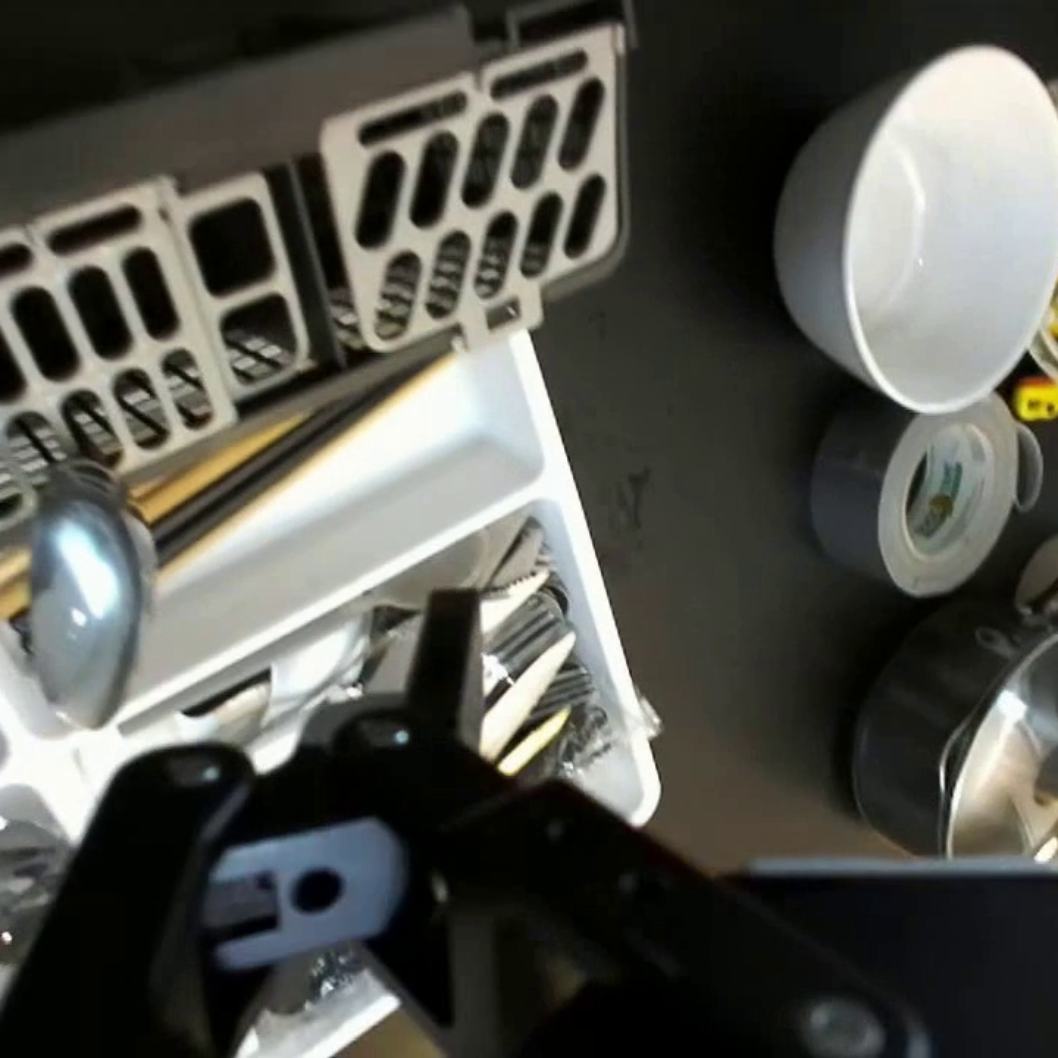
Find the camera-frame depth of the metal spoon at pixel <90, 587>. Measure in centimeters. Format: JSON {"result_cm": 23.3}
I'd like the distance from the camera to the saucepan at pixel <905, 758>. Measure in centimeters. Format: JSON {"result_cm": 67.5}
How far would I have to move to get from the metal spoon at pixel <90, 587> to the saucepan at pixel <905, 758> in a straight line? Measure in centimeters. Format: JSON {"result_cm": 55.6}
